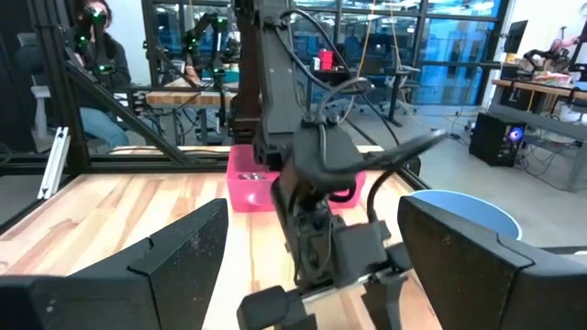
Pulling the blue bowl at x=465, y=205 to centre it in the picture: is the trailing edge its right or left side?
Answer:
Right.
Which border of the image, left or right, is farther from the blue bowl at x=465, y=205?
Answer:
Left.
